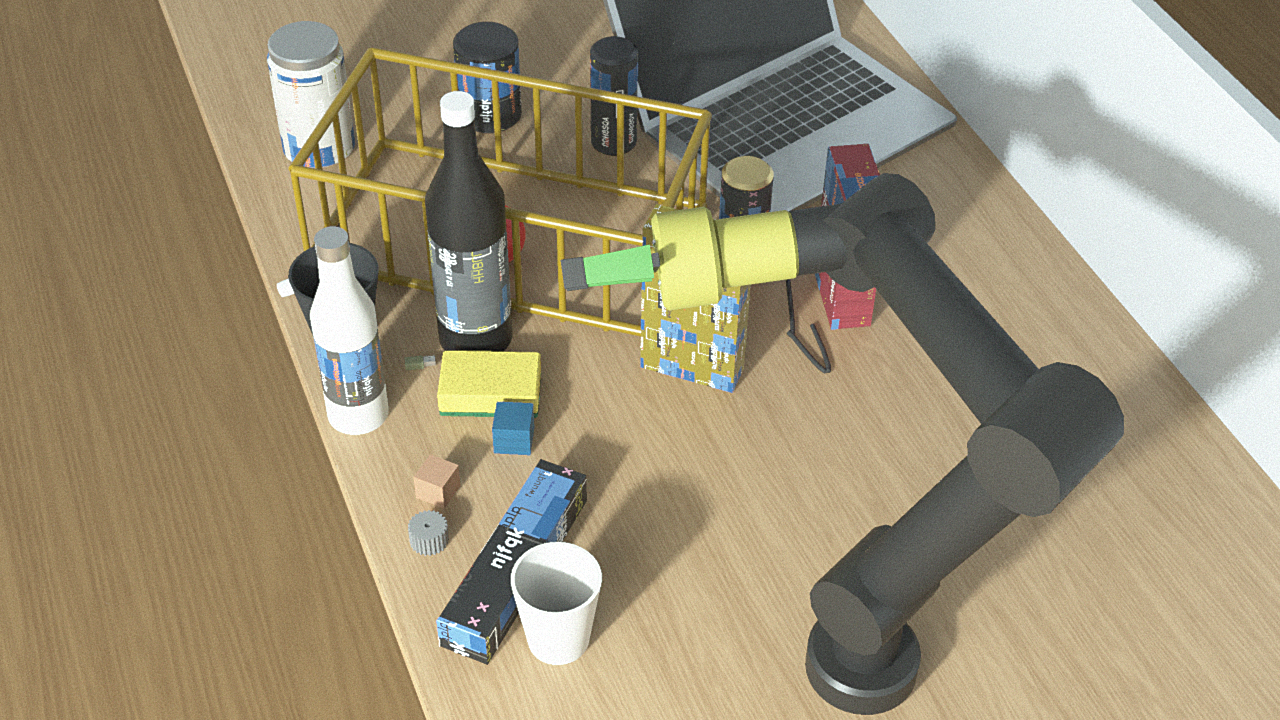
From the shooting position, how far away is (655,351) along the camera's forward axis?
5.721 feet

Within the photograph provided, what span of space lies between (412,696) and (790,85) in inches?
40.40

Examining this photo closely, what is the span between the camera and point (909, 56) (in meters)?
2.141

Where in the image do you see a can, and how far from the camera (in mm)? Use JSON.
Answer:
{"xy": [616, 78], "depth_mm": 1918}

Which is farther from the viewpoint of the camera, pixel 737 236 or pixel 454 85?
pixel 454 85

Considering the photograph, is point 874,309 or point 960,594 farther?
point 874,309

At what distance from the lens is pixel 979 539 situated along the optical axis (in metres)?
1.272

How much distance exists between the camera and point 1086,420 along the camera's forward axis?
45.74 inches

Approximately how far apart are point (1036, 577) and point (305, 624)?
4.265 ft

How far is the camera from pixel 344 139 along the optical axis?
1968 mm

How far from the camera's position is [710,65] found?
6.719ft

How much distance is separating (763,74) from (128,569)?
1245mm

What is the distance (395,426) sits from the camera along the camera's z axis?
5.609 ft

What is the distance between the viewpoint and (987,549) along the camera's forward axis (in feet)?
5.290

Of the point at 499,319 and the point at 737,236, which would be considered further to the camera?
the point at 499,319

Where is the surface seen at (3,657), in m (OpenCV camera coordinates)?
(-0.916, 0.428, 2.509)

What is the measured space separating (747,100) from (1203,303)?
0.605m

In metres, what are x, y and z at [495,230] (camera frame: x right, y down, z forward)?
(-0.138, -0.123, 1.663)
